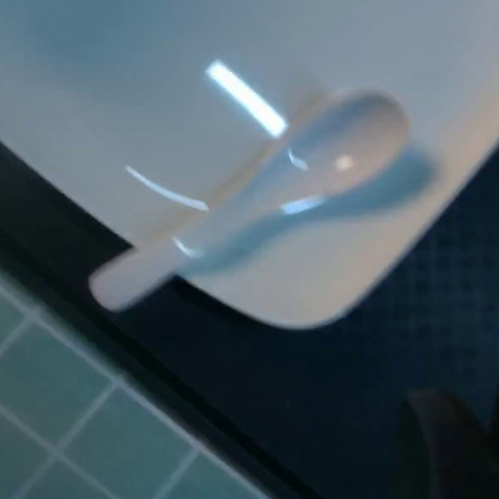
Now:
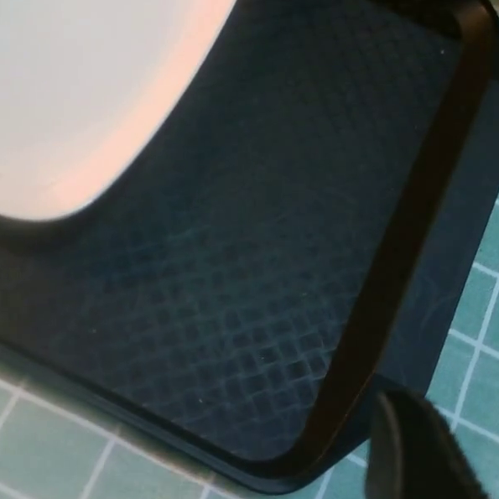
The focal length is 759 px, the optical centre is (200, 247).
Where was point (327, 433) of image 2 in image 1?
out of view
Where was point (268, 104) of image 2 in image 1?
out of view
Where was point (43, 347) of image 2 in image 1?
[232, 413]
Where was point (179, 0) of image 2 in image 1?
[481, 50]
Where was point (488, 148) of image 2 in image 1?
out of view
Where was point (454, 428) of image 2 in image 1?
out of view
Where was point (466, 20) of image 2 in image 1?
out of view
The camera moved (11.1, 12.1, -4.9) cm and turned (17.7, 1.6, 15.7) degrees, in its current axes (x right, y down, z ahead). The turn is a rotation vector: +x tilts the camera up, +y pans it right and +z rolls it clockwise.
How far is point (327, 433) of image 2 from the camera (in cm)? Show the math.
In image 1: out of view, so can't triangulate
Estimated depth ≈ 34.6 cm
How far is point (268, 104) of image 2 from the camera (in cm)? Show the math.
In image 1: out of view, so can't triangulate
Estimated depth ≈ 40.5 cm
